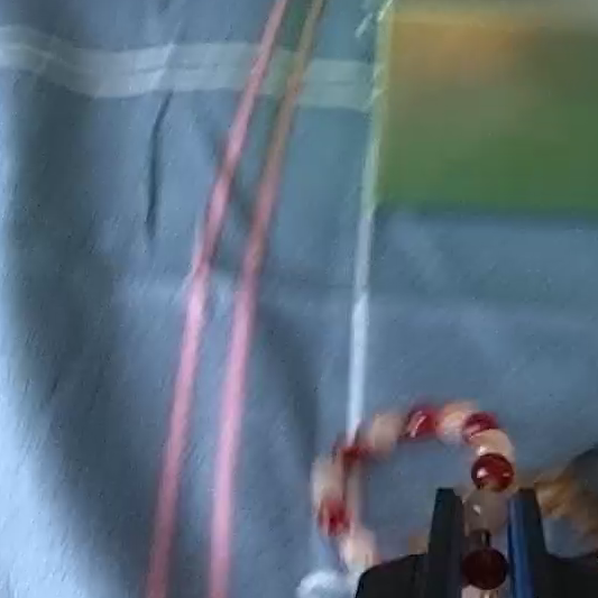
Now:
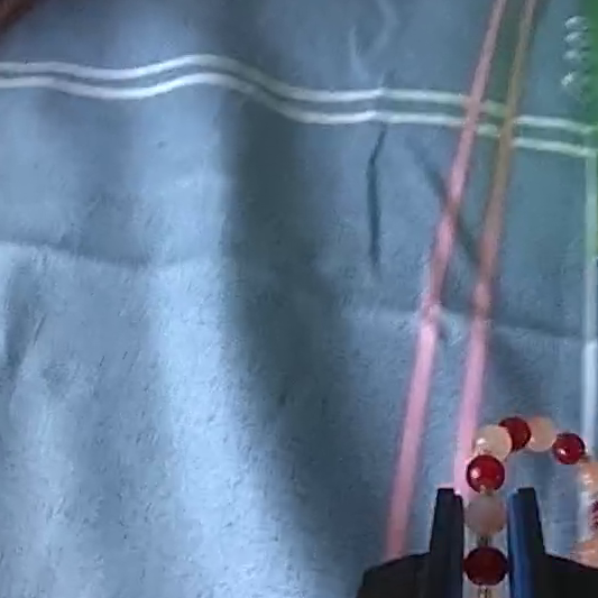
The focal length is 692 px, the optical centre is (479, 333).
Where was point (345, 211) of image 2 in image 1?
[125, 182]
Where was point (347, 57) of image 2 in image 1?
[144, 20]
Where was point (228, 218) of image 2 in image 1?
[14, 200]
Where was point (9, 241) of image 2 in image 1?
out of view
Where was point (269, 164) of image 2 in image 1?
[57, 140]
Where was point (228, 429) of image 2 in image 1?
[11, 415]
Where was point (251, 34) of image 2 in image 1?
[55, 3]
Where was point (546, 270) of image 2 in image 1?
[319, 228]
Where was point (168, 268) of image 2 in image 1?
out of view
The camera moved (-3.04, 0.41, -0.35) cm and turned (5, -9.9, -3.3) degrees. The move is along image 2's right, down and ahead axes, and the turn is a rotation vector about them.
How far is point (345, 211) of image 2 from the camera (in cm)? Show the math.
Same point in image 1: (125, 182)
Lens distortion: too large to triangulate
Depth ~ 21.5 cm
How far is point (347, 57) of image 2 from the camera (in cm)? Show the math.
Same point in image 1: (144, 20)
Lens distortion: too large to triangulate
Depth ~ 26.5 cm
